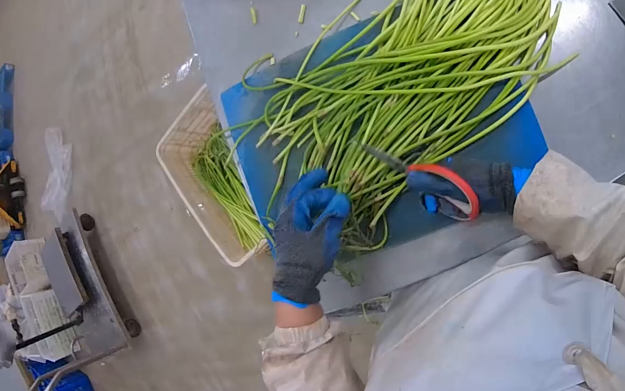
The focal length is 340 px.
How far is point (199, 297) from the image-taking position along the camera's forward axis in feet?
5.766

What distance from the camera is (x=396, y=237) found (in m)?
0.497

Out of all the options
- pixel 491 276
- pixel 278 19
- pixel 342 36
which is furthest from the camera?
pixel 278 19

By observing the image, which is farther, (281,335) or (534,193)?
(281,335)

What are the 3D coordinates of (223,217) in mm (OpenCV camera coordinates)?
(-377, 96, 1379)

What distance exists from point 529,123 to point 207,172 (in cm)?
127.0

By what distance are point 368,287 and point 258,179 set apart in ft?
0.832

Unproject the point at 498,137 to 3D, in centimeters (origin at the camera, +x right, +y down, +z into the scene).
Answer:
(26.4, -7.9, 41.7)

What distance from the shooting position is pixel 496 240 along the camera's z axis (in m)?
0.454

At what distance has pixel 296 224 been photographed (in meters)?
0.369

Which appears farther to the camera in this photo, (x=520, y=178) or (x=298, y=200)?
(x=298, y=200)

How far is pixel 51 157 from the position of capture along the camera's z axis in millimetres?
2182

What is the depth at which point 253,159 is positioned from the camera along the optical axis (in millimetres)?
547

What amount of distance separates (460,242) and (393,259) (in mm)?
109

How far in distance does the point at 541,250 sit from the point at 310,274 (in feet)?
0.882

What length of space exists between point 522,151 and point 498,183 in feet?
0.475

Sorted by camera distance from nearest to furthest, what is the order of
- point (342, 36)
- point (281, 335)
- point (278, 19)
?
point (281, 335) < point (342, 36) < point (278, 19)

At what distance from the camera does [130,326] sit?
6.030 ft

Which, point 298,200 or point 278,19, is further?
point 278,19

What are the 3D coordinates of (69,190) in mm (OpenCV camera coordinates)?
(-1980, 9, 2200)

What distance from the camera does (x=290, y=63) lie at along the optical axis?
512 millimetres

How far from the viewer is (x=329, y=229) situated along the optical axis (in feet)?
1.205

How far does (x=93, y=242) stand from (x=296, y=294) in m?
2.320
